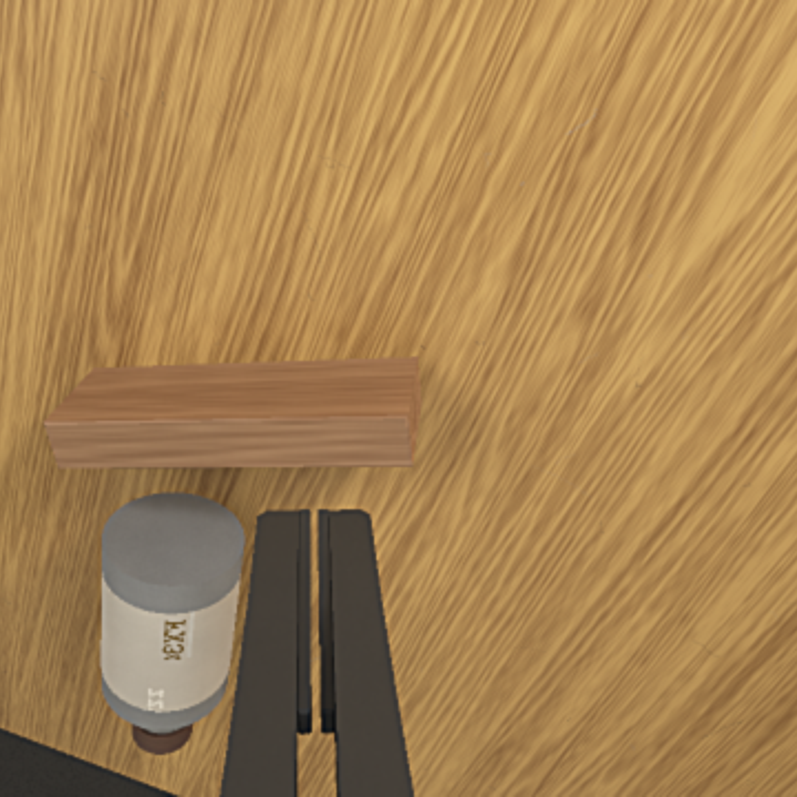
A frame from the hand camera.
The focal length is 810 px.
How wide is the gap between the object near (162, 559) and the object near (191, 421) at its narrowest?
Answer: approx. 1.5 inches
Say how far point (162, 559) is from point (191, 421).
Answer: approx. 2.8 inches
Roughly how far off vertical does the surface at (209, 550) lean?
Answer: approx. 0°
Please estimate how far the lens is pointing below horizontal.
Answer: approx. 61°
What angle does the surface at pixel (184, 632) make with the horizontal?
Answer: approx. 30°
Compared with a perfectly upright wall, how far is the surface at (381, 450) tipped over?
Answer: approx. 90°
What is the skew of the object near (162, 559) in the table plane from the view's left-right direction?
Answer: approx. 79°
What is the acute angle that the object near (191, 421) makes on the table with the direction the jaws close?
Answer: approx. 7°
